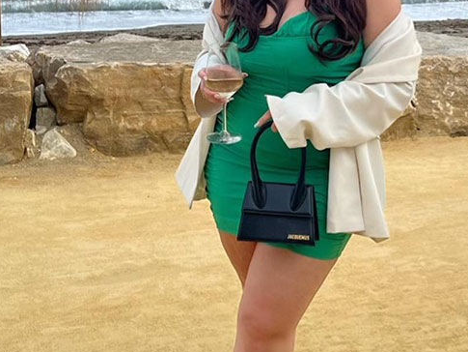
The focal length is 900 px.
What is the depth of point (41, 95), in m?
5.504
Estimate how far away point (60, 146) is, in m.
5.227
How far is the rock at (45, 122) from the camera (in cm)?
539.5
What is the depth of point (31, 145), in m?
5.184
